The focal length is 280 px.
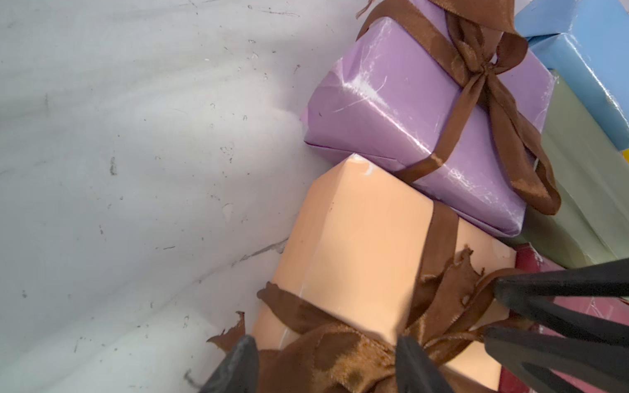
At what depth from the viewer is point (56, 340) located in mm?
143

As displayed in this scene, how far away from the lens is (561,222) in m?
0.193

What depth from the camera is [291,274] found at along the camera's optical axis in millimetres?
141

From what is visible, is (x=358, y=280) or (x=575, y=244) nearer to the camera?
(x=358, y=280)

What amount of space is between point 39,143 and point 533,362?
0.254 meters

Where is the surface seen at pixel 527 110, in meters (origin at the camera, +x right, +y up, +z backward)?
(0.144, 0.054, -0.179)

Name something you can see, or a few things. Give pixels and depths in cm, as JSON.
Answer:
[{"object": "brown ribbon bow", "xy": [327, 361], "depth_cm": 11.2}, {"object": "lilac box", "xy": [405, 121], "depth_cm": 13.9}]

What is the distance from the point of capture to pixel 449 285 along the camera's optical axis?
0.474ft

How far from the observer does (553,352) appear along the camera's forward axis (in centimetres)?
10.3

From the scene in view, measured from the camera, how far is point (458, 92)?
0.523 ft

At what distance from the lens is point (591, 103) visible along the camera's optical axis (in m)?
0.238

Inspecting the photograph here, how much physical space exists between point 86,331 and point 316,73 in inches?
8.06

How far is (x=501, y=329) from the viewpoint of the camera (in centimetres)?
12.2

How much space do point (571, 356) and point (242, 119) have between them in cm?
20.1

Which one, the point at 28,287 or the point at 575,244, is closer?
the point at 28,287

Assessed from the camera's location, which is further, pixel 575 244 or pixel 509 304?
pixel 575 244

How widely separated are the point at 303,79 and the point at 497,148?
0.141 meters

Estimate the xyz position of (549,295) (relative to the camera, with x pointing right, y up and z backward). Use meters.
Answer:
(0.113, -0.045, -0.127)
